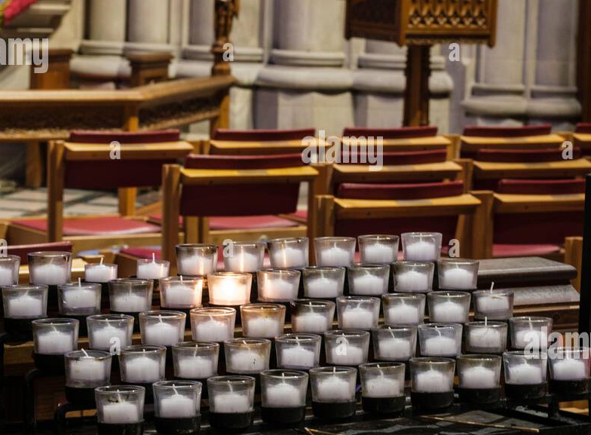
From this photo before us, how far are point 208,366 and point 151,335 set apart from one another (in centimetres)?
15

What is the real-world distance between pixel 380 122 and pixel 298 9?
1.06m

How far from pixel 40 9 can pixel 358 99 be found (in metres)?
2.53

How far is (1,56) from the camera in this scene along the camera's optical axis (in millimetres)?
11761

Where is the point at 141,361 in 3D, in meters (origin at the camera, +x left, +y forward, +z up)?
(0.26, 2.68, -0.25)

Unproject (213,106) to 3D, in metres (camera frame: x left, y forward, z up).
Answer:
(0.55, 10.49, 0.75)

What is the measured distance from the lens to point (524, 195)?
6719 mm

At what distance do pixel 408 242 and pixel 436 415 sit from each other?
0.59 meters

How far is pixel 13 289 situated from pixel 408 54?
20.9ft

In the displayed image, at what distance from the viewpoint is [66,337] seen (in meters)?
2.77

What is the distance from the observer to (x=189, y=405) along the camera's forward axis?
261 centimetres

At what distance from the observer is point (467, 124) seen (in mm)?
12654

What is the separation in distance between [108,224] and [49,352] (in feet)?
15.8

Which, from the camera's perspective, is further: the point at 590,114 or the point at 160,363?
the point at 590,114

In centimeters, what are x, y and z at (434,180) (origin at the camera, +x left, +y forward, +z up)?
(-64, 712, 17)

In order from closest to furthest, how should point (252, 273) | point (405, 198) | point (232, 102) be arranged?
point (252, 273)
point (405, 198)
point (232, 102)

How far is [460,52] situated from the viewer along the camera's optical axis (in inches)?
482

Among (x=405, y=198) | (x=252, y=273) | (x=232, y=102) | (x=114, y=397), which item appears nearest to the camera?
(x=114, y=397)

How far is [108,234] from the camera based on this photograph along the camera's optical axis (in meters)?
7.28

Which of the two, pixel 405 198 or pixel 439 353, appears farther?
pixel 405 198

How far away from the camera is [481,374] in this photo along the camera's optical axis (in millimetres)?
2845

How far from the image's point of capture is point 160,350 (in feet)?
8.87

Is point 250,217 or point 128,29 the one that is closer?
point 250,217
